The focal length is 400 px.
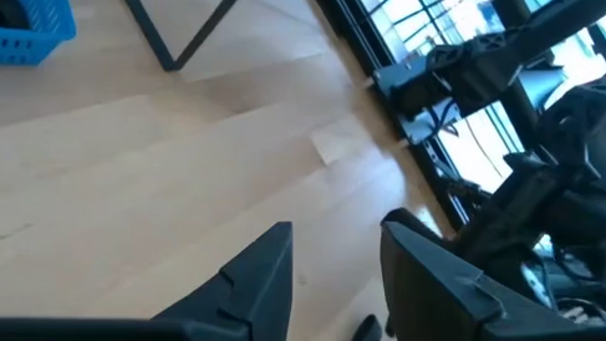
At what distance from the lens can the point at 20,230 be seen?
0.268m

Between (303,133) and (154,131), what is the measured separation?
0.184 meters

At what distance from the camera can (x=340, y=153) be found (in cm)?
51.9

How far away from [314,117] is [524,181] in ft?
0.825

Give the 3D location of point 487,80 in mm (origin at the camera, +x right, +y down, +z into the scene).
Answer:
(240, -117, 525)

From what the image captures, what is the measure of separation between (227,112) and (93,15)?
0.493 feet

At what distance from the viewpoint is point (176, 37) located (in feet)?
1.363

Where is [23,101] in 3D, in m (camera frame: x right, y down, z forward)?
(-0.211, -0.052, 0.298)

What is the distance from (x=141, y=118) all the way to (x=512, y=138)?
864 millimetres

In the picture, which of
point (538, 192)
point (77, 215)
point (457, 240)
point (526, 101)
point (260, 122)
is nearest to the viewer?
point (77, 215)

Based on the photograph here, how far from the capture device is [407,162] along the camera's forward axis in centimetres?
61.8

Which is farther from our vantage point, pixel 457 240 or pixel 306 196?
pixel 306 196

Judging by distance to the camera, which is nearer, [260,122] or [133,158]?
[133,158]

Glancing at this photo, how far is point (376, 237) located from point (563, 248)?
21.9 centimetres

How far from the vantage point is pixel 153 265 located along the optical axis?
12.46 inches

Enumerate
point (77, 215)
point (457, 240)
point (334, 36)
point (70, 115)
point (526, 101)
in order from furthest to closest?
point (526, 101)
point (334, 36)
point (457, 240)
point (70, 115)
point (77, 215)

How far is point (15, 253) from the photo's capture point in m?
0.262

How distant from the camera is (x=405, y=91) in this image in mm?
601

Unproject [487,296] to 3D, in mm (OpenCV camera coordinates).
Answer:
(30, 21, 66)

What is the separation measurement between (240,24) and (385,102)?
0.829 feet

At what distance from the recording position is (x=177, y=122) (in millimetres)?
379

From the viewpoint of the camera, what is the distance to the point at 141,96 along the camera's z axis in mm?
364

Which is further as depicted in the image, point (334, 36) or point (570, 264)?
point (334, 36)
